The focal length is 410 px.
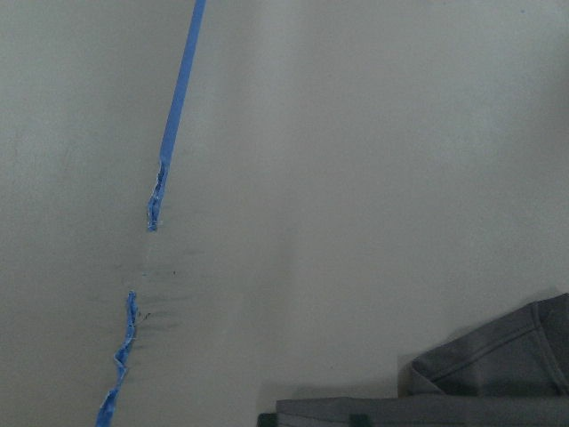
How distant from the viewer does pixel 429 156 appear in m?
0.303

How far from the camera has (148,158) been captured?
0.317m

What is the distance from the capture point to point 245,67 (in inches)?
13.52

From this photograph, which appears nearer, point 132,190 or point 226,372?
point 226,372

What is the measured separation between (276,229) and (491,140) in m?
0.172

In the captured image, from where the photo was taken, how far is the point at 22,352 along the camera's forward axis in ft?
0.883

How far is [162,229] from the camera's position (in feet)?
0.967

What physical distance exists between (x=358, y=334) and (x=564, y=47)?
285 mm

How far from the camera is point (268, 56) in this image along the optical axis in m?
0.346

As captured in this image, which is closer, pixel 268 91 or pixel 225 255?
pixel 225 255

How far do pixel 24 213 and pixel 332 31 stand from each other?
284 millimetres

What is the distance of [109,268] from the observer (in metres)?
0.286

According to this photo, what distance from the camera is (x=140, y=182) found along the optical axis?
1.016 ft

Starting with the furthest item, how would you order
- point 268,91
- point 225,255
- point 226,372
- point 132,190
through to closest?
point 268,91 > point 132,190 > point 225,255 > point 226,372

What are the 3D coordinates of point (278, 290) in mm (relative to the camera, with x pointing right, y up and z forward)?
(-4, -49, 273)

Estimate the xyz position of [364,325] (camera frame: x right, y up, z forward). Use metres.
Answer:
(0.051, -0.069, 0.262)

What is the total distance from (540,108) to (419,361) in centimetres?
21.1

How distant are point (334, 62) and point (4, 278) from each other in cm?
29.7

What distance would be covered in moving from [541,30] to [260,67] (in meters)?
0.233

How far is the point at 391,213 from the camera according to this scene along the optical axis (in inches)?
11.34

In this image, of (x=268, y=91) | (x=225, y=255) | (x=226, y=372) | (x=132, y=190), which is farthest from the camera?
(x=268, y=91)

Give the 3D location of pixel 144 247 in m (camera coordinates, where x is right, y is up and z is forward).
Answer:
(-0.099, -0.022, 0.290)

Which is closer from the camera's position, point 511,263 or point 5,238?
point 511,263
